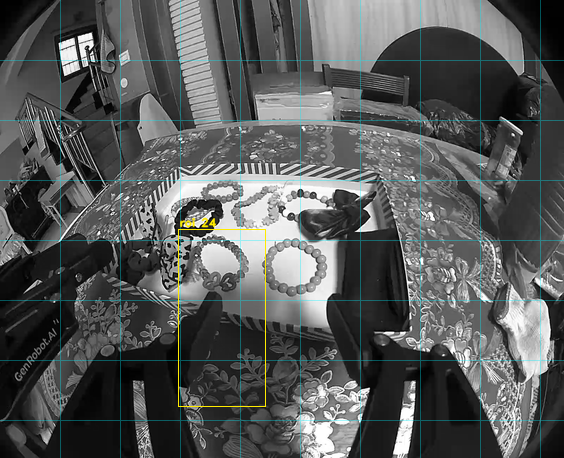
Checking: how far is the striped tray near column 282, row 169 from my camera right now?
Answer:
Approx. 12.1 in.
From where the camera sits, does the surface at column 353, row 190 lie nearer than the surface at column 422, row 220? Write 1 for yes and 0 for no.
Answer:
0
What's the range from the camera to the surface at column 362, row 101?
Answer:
Approx. 24.9 in.
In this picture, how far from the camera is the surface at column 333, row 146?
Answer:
Approx. 16.6 in.
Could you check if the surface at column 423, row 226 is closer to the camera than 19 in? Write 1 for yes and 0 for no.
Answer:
1
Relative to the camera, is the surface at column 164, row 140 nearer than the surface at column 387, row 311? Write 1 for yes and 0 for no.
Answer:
0
